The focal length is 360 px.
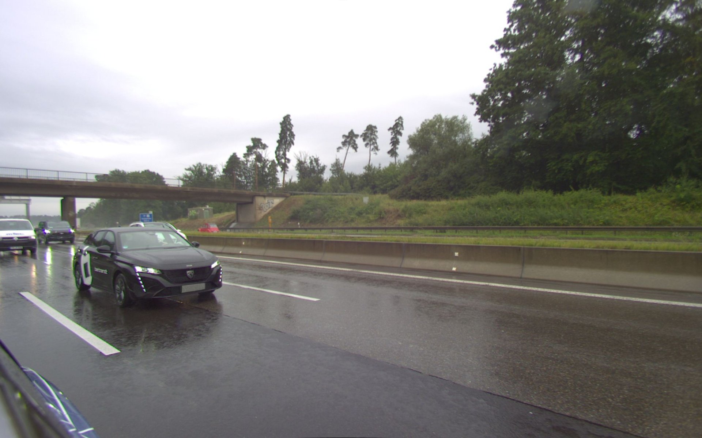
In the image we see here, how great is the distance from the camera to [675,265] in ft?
23.9

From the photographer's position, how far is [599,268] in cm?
811

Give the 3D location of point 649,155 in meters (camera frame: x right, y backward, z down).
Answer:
(30.46, -36.54, -6.06)

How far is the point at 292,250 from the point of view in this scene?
14777 mm

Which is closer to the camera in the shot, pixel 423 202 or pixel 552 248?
pixel 552 248

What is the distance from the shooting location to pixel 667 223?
87.2 feet

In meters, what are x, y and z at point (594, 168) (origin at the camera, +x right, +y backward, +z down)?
(23.46, -34.42, -4.56)

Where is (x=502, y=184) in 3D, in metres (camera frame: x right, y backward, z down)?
(20.12, -46.66, -4.20)

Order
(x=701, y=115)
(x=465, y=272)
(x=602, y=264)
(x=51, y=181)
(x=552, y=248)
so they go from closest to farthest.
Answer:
1. (x=602, y=264)
2. (x=552, y=248)
3. (x=465, y=272)
4. (x=701, y=115)
5. (x=51, y=181)

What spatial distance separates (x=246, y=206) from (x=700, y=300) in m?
59.6

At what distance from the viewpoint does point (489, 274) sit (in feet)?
31.2

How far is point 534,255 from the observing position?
353 inches

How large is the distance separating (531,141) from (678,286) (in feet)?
117

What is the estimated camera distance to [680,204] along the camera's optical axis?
2723 cm

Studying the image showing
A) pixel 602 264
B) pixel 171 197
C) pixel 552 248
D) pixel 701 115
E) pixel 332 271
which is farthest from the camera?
pixel 171 197

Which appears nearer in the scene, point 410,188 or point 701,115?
point 701,115

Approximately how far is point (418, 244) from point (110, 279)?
787cm

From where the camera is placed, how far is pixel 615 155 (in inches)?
1371

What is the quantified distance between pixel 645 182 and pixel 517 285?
38.3 meters

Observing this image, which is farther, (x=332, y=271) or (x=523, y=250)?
(x=332, y=271)

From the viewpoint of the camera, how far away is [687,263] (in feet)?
23.5

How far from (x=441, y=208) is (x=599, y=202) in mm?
14611

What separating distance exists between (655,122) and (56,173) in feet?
201
